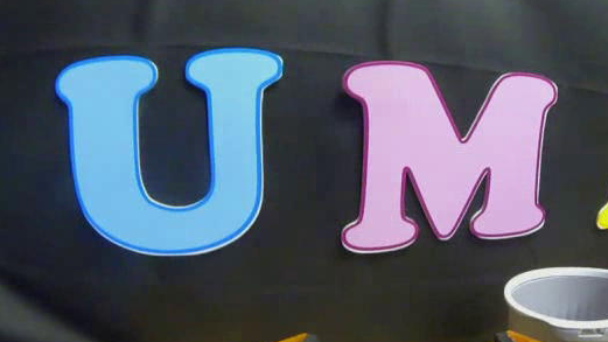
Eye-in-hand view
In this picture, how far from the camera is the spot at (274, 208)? 49.8 cm
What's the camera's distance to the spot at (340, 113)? 48.4 cm
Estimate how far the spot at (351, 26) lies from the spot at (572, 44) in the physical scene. 39.7 cm
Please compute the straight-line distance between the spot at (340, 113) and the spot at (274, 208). 16.6 cm
